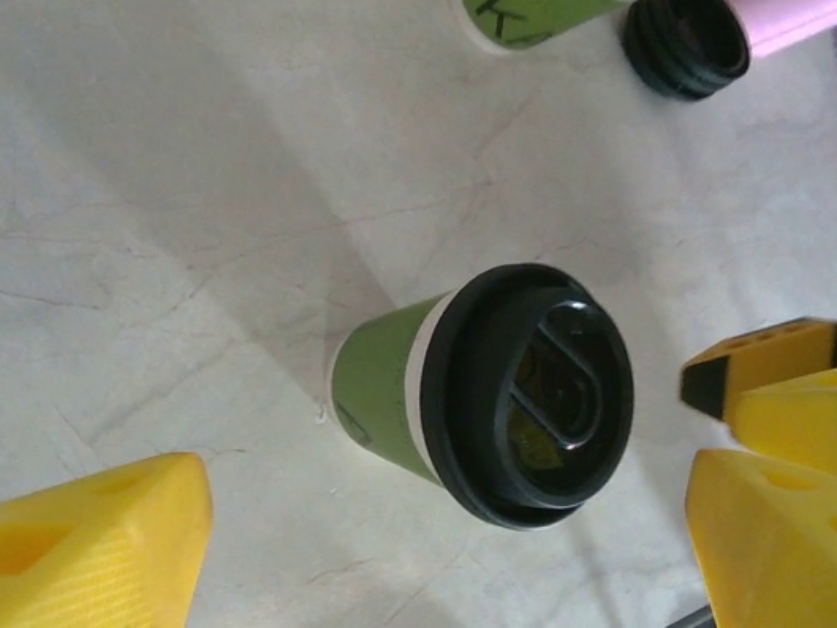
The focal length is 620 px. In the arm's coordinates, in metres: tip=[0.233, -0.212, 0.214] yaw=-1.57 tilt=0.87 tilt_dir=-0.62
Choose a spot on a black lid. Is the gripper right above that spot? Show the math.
Black lid: at (684, 38)
Going straight down, the gripper lands at: (169, 427)
Gap right in the image ≈ 0.299 m
Gap up in the image ≈ 0.247 m
Image right, in the arm's axes = (cos(yaw), sin(yaw)) = (cos(-1.57), sin(-1.57)) = (0.001, -1.000)
Image up, in the arm's axes = (-sin(yaw), cos(yaw)) = (1.000, 0.001)
Move = gap right × image right + gap up × image up = 0.299 × (0.001, -1.000) + 0.247 × (1.000, 0.001) = (0.247, -0.299) m
New position = tip + move = (0.233, -0.212) + (0.247, -0.299) = (0.480, -0.511) m
Length of the move = √(0.247² + (-0.299)²) = 0.388 m
Lined up (within 0.02 m)? 0.388 ≥ 0.02, so no
